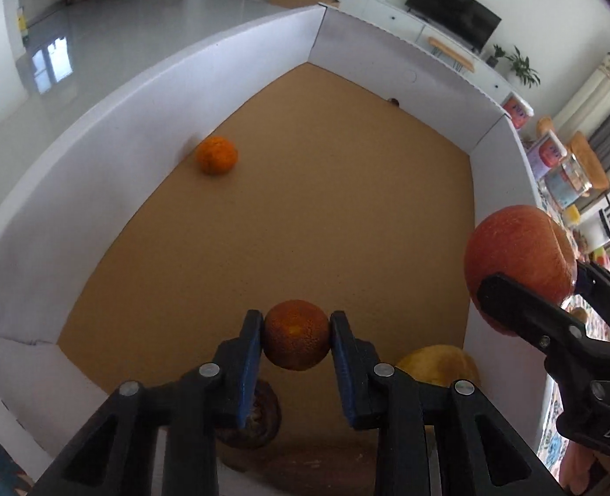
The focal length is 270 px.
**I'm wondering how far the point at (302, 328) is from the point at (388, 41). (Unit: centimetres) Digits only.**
36.4

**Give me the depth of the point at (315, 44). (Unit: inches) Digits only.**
12.2

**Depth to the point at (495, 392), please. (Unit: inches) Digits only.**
5.5

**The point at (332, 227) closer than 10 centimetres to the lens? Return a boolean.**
False

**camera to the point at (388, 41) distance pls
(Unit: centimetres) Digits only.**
26.8

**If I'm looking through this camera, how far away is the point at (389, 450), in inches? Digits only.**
1.9

